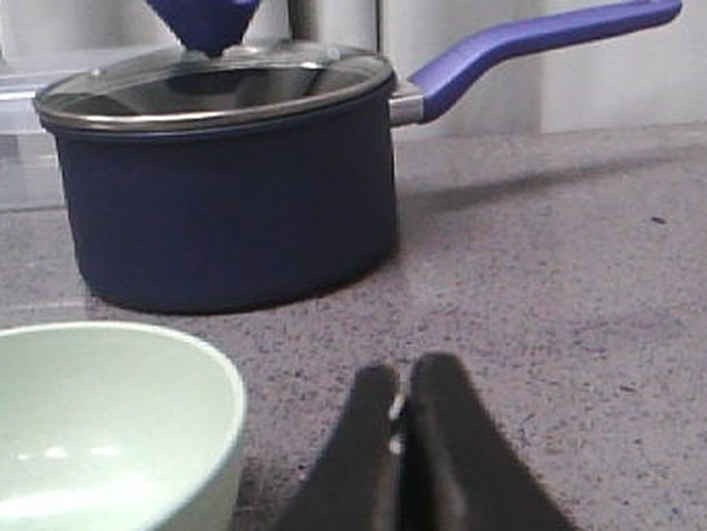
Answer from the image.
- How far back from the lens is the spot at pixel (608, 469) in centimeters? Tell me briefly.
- Depth: 31.8 cm.
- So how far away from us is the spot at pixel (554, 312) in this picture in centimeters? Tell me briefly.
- Estimated at 42.6 cm.
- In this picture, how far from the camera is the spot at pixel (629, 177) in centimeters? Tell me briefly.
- The spot at pixel (629, 177) sits about 58.9 cm away.
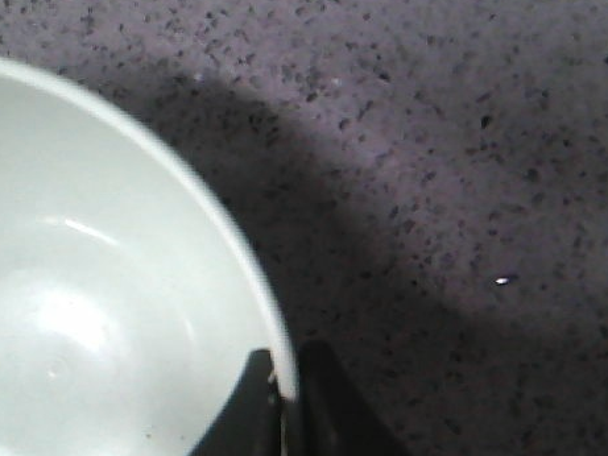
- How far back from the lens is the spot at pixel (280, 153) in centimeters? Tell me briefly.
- Depth: 16.0 cm.
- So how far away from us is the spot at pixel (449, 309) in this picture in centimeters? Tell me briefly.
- Estimated at 15.3 cm.
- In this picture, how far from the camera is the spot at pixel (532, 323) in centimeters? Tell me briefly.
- The spot at pixel (532, 323) sits about 15.1 cm away.
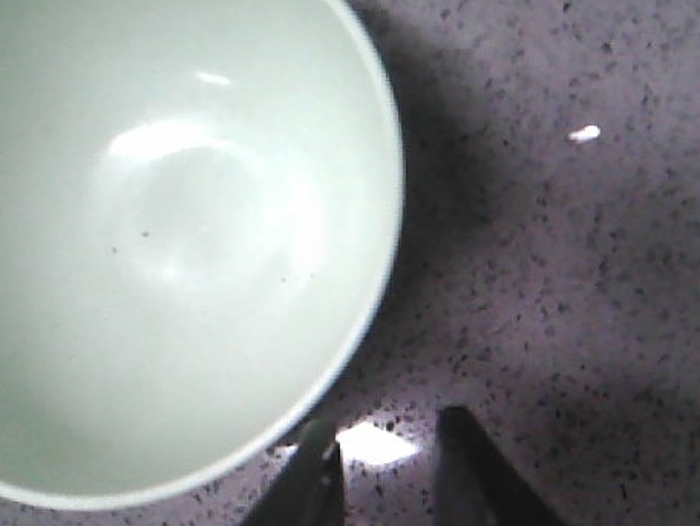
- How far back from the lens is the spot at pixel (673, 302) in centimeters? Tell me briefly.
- Depth: 18.8 cm.
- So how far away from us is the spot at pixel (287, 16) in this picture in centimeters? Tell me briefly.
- Estimated at 17.3 cm.
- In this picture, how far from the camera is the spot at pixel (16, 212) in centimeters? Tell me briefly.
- The spot at pixel (16, 212) sits about 20.4 cm away.
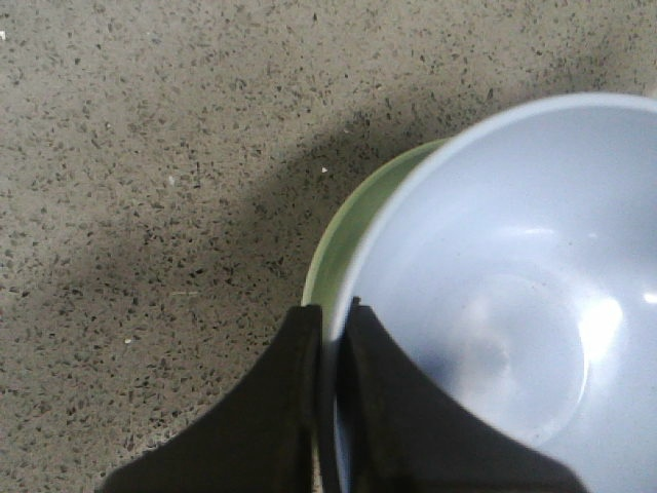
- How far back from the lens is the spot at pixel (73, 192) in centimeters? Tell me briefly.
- Depth: 20.1 cm.
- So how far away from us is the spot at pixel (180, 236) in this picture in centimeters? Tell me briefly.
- Estimated at 20.7 cm.
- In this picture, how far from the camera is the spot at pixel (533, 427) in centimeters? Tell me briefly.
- The spot at pixel (533, 427) sits about 16.7 cm away.
